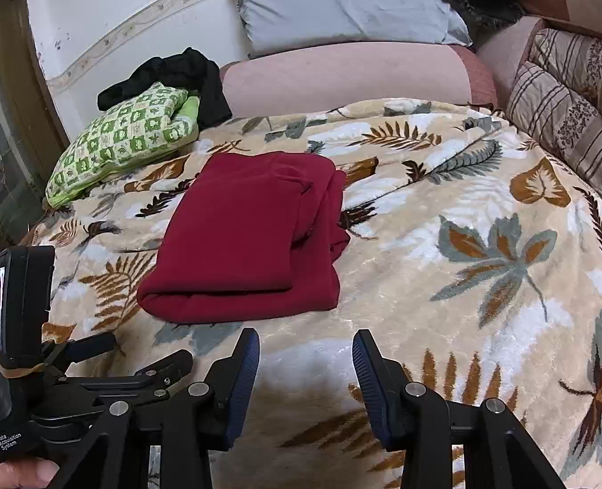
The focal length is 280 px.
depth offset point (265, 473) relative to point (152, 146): -42 cm
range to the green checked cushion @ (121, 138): 53 cm
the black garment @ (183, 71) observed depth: 61 cm
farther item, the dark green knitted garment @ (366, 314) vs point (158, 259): not in view
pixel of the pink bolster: (344, 76)
